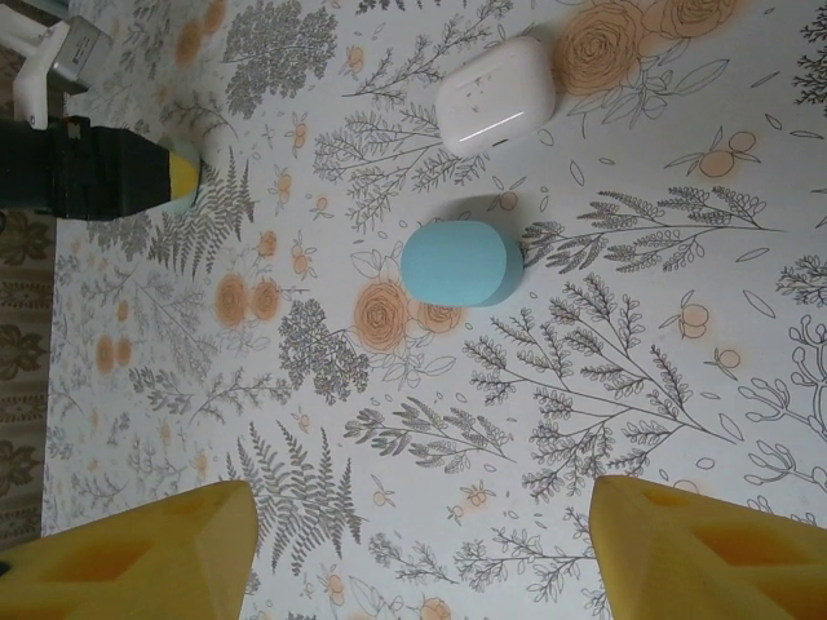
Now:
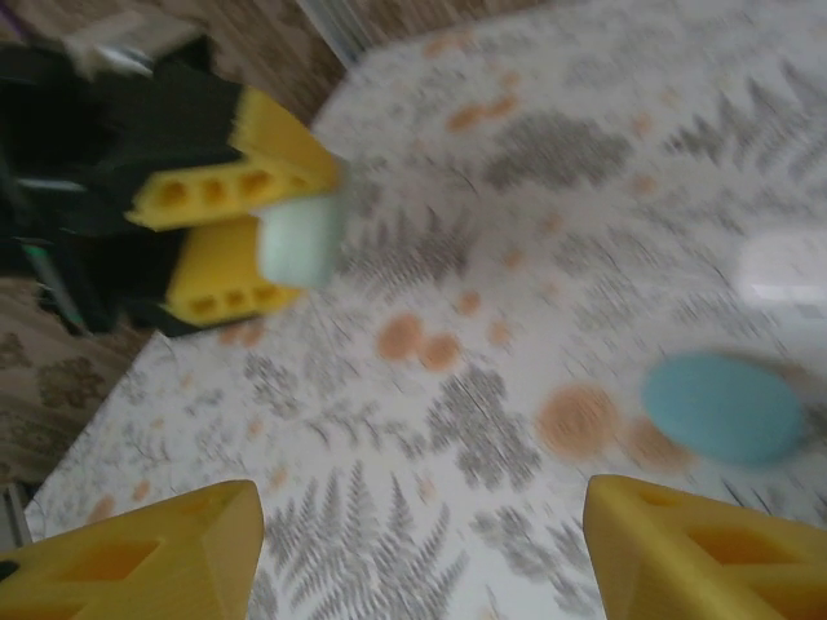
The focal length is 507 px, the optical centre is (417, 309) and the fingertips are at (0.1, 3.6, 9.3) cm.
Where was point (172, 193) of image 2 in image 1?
out of view
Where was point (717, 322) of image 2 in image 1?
[448, 176]
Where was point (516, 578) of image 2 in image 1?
[386, 460]
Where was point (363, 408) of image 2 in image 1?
[234, 377]
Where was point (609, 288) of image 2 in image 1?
[364, 181]
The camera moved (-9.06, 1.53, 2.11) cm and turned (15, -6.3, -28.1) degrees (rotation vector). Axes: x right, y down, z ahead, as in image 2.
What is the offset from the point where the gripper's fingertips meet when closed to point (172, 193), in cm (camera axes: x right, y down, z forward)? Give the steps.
Match in image 1: out of view, so can't triangulate
Depth by eye ≈ 15.3 cm
Right of the camera = (x - centre x) · depth / focal length = (172 - 417) · 15.3 / 507 = -7.4 cm
Down from the camera = (y - centre y) · depth / focal length = (193 - 309) · 15.3 / 507 = -3.5 cm
Offset = (right, down, depth) - fingertips = (-7.4, -3.5, 15.3) - (0.1, 3.6, 9.3) = (-7.5, -7.1, 6.0) cm
If I closed now, would that point be between the fingertips? no
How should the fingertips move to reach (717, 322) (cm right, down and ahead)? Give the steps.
Match in image 1: (448, 176)
Lens distortion: small
Corrected for the turn = (448, 176) rotated by (-15, 6.3, 28.1) degrees = (528, 349)
Disparity in x = 528 - 717 = -189 px
Pixels from centre = 528 - 417 = 111 px
Depth = (focal length · move right - pixels from centre · move ahead) / disparity = (507 · (-9.06) - 111 · 2.11) / (-189) = (-4593.42 - 234.21) / (-189) = -4827.63 / (-189) = 25.5 cm
Right of the camera ≈ 15.3 cm
Down from the camera ≈ 0.6 cm
Offset = (right, down, depth) - fingertips = (15.3, 0.6, 25.5) - (0.1, 3.6, 9.3) = (15.2, -3.0, 16.2) cm
If I closed now, would that point be between the fingertips? no
